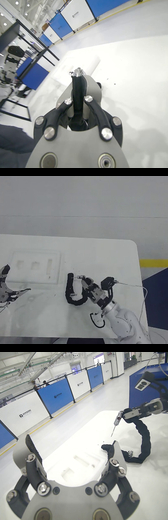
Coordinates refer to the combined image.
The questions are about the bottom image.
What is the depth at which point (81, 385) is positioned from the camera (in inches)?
146.56

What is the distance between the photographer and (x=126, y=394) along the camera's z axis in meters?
2.542

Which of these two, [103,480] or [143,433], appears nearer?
[103,480]

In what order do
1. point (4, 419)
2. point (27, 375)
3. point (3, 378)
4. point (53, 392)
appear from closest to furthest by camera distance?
point (4, 419) < point (53, 392) < point (3, 378) < point (27, 375)

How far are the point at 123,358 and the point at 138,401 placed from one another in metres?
6.943

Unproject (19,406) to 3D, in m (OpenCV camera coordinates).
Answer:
(-1.898, -0.867, 1.964)

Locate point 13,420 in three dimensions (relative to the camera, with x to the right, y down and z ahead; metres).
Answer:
(-2.044, -0.470, 1.918)

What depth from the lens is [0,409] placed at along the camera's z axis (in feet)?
5.352

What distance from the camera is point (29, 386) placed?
174.88 inches

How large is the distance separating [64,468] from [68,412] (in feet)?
9.353

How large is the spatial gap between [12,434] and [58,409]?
184.9 centimetres

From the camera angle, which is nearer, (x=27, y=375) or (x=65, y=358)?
(x=27, y=375)

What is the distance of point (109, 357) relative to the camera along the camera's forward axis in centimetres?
478.0

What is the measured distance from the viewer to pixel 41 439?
184.6cm

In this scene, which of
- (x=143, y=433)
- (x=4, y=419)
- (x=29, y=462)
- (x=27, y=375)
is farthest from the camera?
(x=27, y=375)

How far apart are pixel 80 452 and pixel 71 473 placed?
0.353 feet

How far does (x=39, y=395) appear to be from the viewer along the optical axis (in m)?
2.334

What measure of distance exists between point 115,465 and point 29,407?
288.5cm

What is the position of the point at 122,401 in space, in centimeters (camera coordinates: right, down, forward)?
(107.9, -97.9, 225.4)

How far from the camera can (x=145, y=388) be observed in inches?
25.65

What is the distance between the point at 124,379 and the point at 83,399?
2.564 m

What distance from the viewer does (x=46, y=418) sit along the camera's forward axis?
2895mm

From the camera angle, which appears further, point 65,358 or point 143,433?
point 65,358
